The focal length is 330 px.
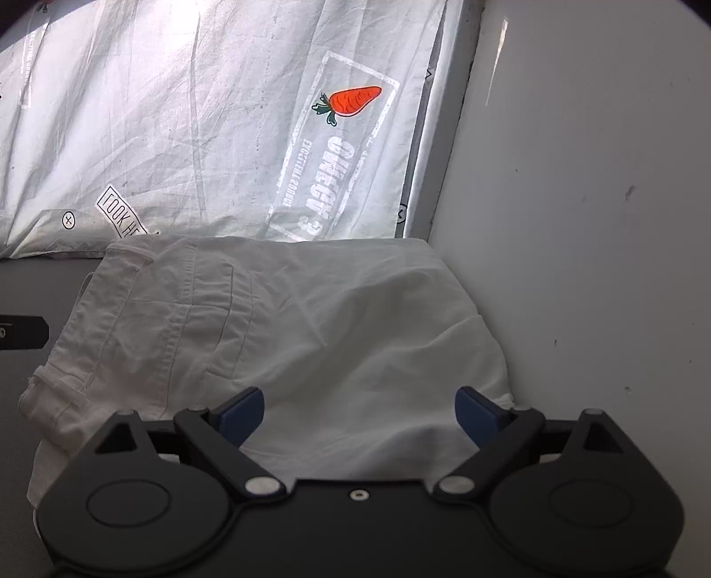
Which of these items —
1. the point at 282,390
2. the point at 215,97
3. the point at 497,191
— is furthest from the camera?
the point at 215,97

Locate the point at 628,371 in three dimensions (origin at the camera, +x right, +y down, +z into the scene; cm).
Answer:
(11.9, 2.8, 11.2)

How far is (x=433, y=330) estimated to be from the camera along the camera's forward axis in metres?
0.22

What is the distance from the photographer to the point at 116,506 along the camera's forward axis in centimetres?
4.0

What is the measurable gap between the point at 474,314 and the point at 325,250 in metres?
0.14

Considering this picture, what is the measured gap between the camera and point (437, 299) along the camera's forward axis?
242 mm

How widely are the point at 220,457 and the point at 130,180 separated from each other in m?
0.43

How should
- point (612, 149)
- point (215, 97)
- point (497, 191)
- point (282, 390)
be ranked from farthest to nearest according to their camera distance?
point (215, 97) > point (497, 191) > point (282, 390) > point (612, 149)

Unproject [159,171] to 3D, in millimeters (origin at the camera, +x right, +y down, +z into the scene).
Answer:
(-254, -172, 332)

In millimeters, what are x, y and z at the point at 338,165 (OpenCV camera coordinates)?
(-27, -154, 332)

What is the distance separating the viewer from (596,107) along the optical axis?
0.12 meters

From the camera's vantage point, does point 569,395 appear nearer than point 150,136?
Yes

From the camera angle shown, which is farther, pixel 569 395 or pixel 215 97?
pixel 215 97

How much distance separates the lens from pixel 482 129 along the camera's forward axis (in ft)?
0.86

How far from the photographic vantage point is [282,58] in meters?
0.26

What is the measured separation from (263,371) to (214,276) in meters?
0.09

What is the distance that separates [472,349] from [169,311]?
0.642 ft

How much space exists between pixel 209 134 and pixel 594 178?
37.2 cm

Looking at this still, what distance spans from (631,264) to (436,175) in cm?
27.4

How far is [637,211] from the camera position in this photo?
109 mm

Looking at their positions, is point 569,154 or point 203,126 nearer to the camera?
point 569,154

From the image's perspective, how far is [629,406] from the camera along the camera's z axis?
108mm

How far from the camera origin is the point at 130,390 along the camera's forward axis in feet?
0.50
